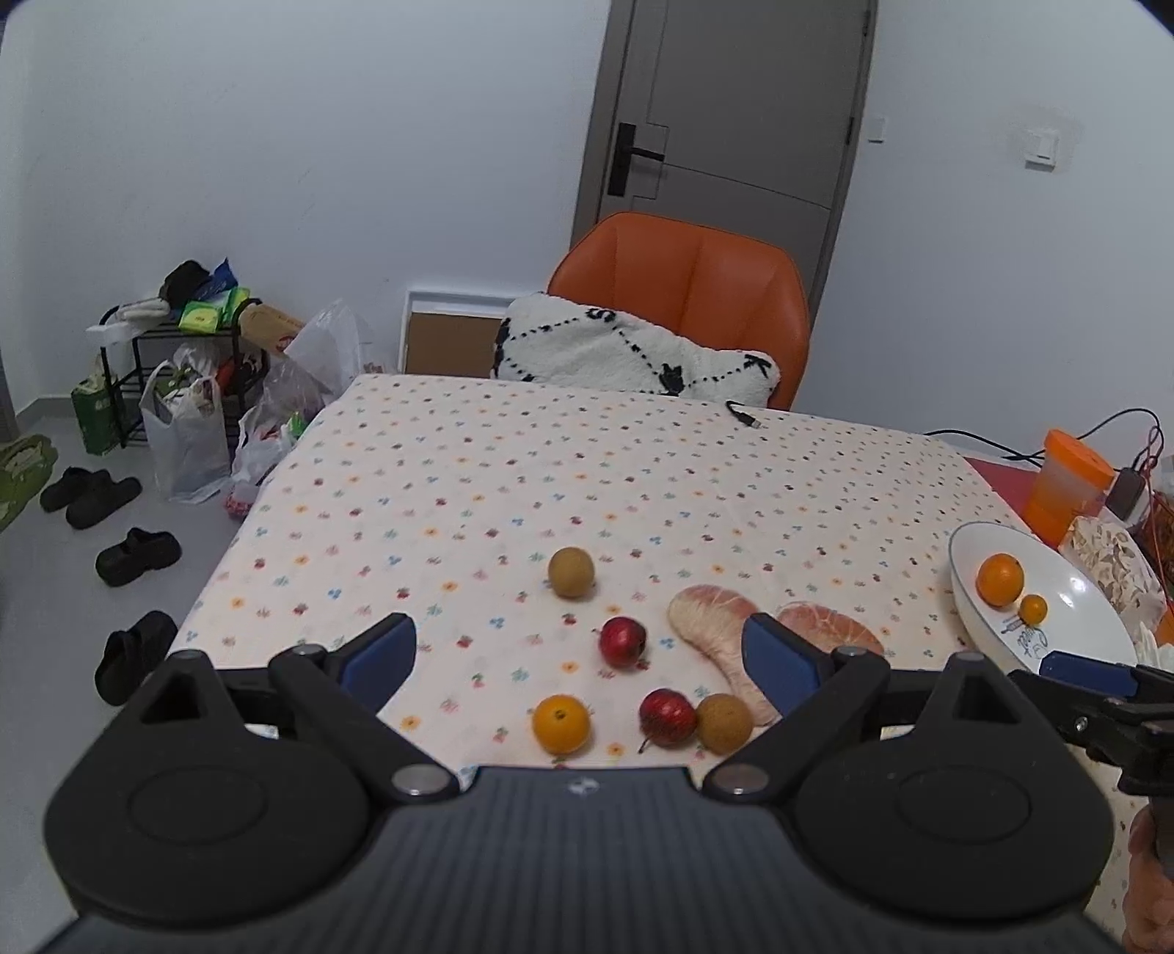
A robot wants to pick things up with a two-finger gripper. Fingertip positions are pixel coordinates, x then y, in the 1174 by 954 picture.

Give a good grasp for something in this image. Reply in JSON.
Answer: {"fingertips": [[504, 722], [612, 746]]}

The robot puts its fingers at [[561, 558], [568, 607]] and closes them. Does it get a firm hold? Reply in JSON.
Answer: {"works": true}

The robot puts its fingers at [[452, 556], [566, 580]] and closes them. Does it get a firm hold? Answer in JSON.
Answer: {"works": false, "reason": "finger_hits_object"}

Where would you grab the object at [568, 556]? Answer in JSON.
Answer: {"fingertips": [[533, 561], [607, 605]]}

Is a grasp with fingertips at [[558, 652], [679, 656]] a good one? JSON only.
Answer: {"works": true}

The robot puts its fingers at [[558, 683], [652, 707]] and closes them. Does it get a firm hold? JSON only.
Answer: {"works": false, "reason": "misses"}

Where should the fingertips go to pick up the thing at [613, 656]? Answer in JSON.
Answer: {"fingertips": [[576, 639], [661, 663]]}

